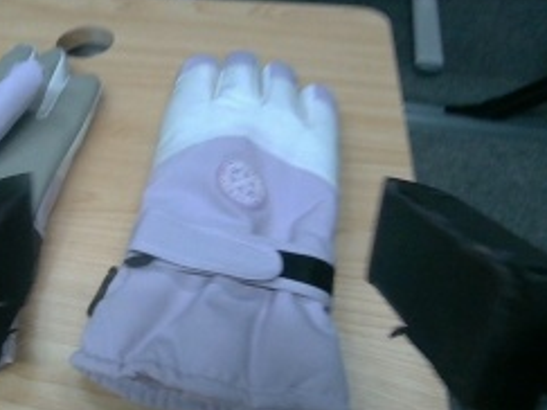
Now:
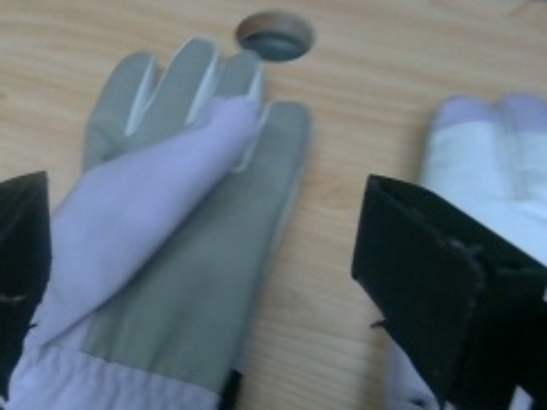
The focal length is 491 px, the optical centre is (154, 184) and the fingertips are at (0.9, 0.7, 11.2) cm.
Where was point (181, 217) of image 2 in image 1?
out of view
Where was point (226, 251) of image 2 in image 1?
[28, 161]
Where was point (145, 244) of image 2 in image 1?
out of view
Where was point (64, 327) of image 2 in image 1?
out of view
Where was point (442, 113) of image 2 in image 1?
[184, 66]
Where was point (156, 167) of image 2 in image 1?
out of view
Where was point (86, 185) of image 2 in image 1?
out of view
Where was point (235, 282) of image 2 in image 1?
[34, 178]
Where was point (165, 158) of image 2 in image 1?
out of view
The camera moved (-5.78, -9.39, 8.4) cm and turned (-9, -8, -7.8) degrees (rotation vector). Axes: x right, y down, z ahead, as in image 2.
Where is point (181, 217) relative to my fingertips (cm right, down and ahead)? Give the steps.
In image 1: out of view, so can't triangulate
Depth by eye ~ 20.3 cm
Right of the camera = (x - centre x) * depth / focal length = (181 - 154) * 20.3 / 491 = 1.1 cm
Down from the camera = (y - centre y) * depth / focal length = (217 - 184) * 20.3 / 491 = 1.4 cm
From the fingertips = (right, down, depth) - fingertips = (1.1, 1.4, 20.3) - (0.9, 0.7, 11.2) = (0.2, 0.7, 9.1) cm
Would the fingertips close on that exact spot? no
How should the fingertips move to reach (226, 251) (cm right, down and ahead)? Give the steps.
In image 1: (28, 161)
Lens distortion: small
Without the rotation = (28, 161) rotated by (9, 8, 7.8) degrees = (106, 72)
Shift in y = 72 - 251 = -179 px
Pixels from centre = 72 - 184 = -112 px
Depth = (focal length * move down - pixels from centre * move ahead) / shift = (491 * (-9.39) - (-112) * 8.4) / (-179) = (-4610.49 - (-940.8)) / (-179) = -3669.69 / (-179) = 20.5 cm
Right of the camera = (x - centre x) * depth / focal length = (226 - 154) * 20.5 / 491 = 3.0 cm
Down from the camera = (y - centre y) * depth / focal length = (251 - 184) * 20.5 / 491 = 2.8 cm
From the fingertips = (right, down, depth) - fingertips = (3.0, 2.8, 20.5) - (0.9, 0.7, 11.2) = (2.1, 2.1, 9.3) cm
Would the fingertips close on that exact spot? no
